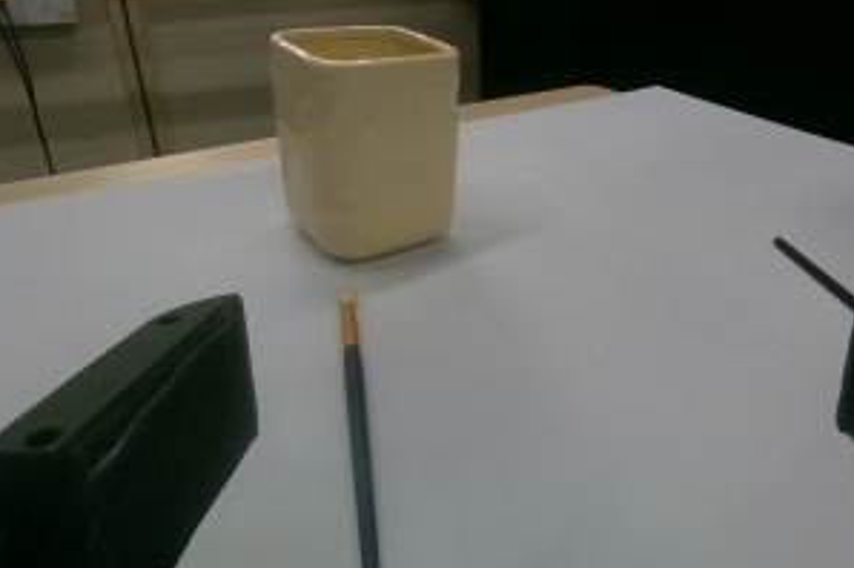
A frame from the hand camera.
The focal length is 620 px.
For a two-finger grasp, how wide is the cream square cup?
0.096 m
